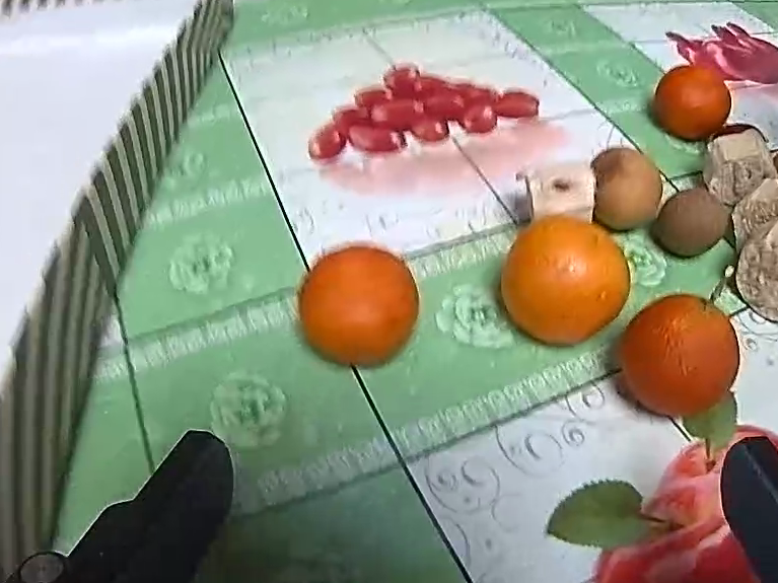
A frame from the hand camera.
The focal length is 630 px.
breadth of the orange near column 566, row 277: 33 mm.
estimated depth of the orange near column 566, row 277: 156 mm.
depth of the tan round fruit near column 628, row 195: 192 mm.
